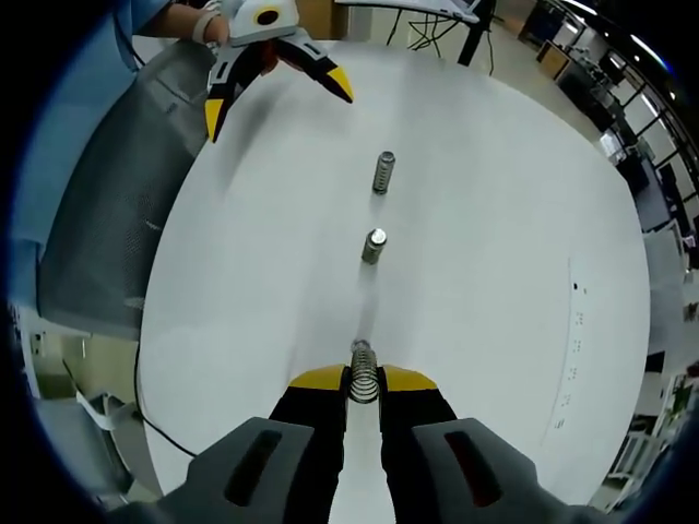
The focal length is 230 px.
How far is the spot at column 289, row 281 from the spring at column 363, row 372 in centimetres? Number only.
12.6
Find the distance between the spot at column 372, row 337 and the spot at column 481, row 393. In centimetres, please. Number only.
13.8
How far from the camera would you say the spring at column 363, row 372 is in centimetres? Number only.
11.5
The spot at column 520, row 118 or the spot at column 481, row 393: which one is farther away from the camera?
spot at column 520, row 118
